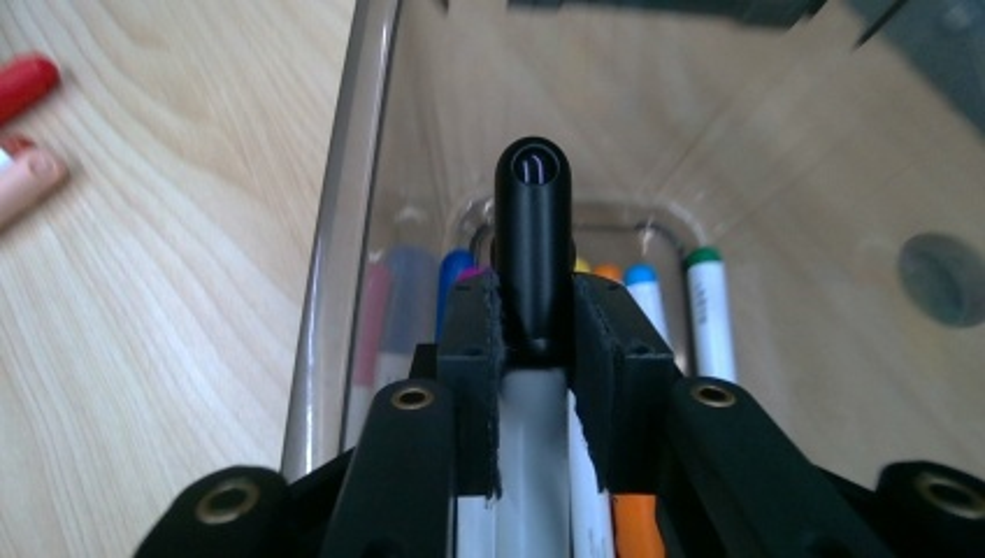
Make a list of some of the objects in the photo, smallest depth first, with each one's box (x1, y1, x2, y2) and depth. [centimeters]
1. blue marker: [625, 263, 671, 346], 21.5 cm
2. blue marker: [434, 249, 476, 339], 21.8 cm
3. orange marker: [592, 263, 623, 284], 23.2 cm
4. clear plastic container: [283, 0, 985, 486], 26.2 cm

